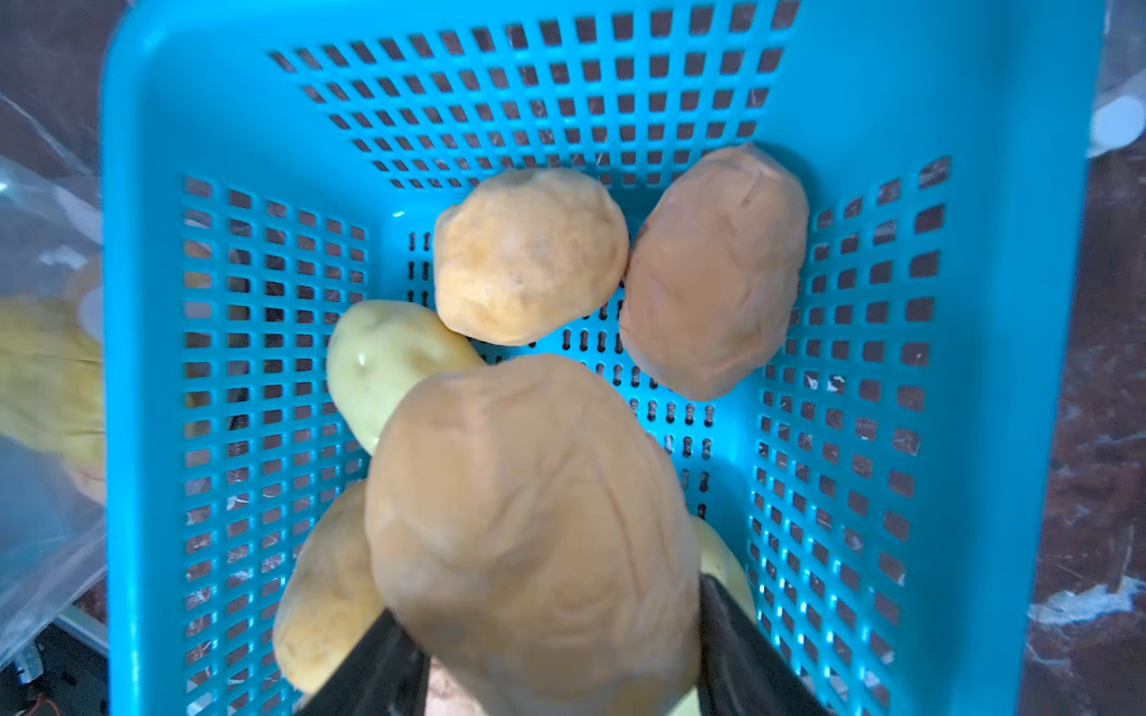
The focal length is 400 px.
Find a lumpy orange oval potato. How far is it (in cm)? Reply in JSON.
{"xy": [722, 240], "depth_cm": 13.4}
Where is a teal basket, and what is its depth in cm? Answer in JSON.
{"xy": [304, 123], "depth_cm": 16.3}
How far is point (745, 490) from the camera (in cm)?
18.5
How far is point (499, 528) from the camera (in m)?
0.067
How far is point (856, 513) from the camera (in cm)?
12.0
